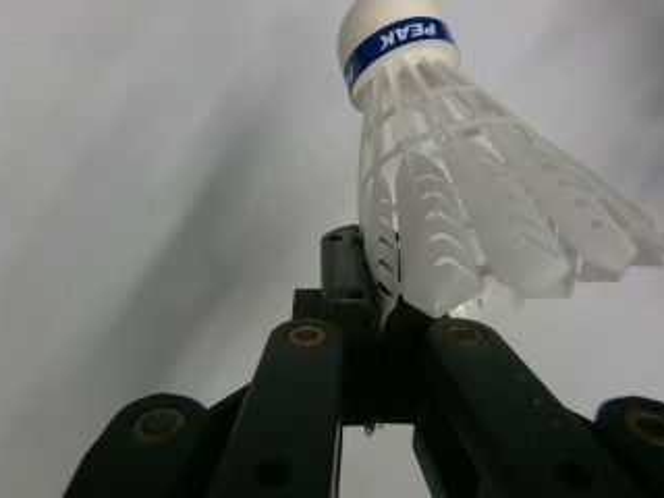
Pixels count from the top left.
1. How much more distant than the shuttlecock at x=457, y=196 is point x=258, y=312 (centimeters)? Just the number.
10.1
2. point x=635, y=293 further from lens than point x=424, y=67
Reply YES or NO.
YES
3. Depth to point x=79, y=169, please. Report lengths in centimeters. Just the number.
17.9
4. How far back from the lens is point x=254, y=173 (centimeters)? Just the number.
19.2
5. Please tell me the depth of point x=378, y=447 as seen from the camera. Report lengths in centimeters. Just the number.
19.7
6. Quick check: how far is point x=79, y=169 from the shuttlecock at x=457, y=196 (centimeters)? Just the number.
15.7
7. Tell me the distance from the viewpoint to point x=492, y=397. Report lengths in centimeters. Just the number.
6.2
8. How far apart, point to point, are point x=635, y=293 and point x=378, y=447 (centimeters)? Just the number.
14.5
